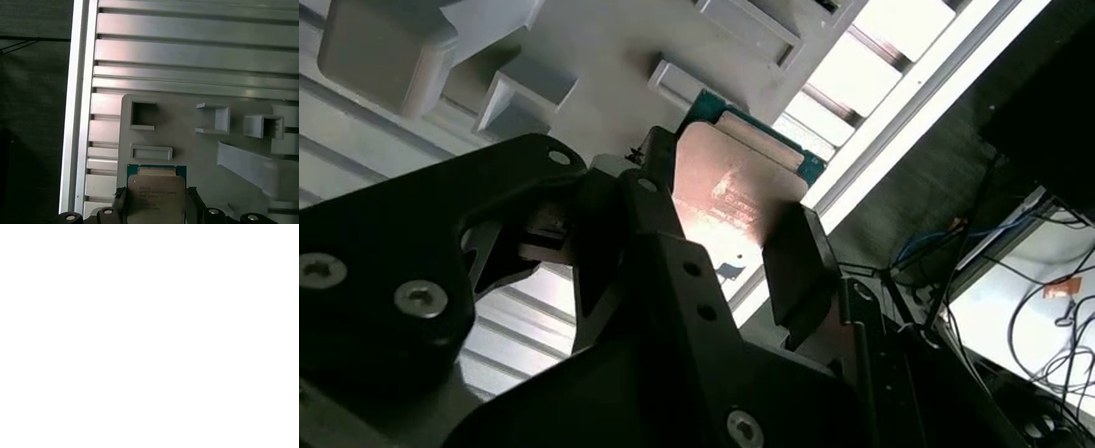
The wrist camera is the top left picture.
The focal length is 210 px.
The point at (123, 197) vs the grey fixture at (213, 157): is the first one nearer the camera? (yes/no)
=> yes
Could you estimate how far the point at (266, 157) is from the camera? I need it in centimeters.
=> Its depth is about 18.2cm.
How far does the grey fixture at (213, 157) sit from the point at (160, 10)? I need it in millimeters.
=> 228mm or so.
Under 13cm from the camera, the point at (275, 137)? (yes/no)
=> no
